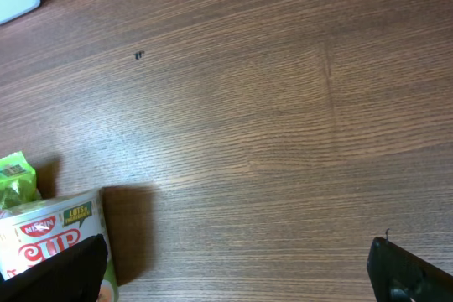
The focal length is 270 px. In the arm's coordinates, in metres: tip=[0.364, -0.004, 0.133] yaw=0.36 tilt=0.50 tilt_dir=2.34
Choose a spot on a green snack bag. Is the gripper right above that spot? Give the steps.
Green snack bag: pixel (3, 180)
Going straight down, the gripper lands at: (274, 195)
Offset right in the image ≈ -0.264 m
Offset up in the image ≈ 0.009 m
Image right, in the arm's axes = (cos(yaw), sin(yaw)) = (cos(0.36), sin(0.36)) = (0.936, 0.352)
Image up, in the arm's axes = (-sin(yaw), cos(yaw)) = (-0.352, 0.936)
Move = offset right × image right + offset up × image up = -0.264 × (0.936, 0.352) + 0.009 × (-0.352, 0.936) = (-0.250, -0.085) m
Target = tip + move = (0.364, -0.004) + (-0.250, -0.085) = (0.114, -0.089) m
Length of the move = √((-0.250)² + (-0.085)²) = 0.264 m
Lined up (within 0.02 m)? 0.264 ≥ 0.02, so no
